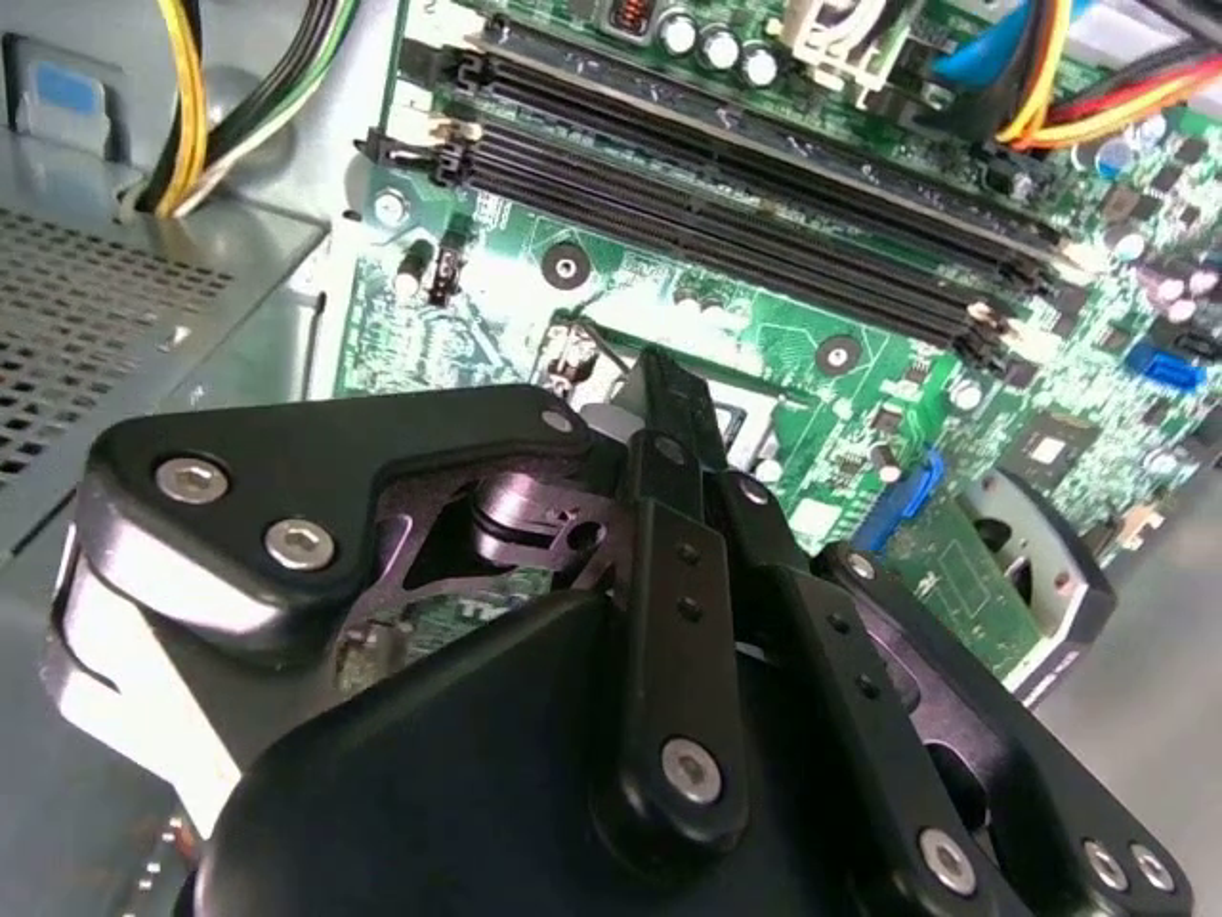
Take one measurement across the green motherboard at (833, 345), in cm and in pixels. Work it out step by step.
Physical size ≈ 23.4 cm
Opposite edges: (357, 257), (1206, 415)
Size in pixels = √((1206 − 357)² + (415 − 257)²) = 864 px
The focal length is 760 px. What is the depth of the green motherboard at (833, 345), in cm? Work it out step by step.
Depth = focal length × physical size / size in pixels = 760 × 23.4 / 864 = 20.6 cm
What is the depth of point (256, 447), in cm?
8.0
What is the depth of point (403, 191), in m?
0.177
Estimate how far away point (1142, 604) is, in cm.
23.9
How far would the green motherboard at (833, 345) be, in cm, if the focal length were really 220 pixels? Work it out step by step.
Depth = focal length × physical size / size in pixels = 220 × 23.4 / 864 = 6.0 cm
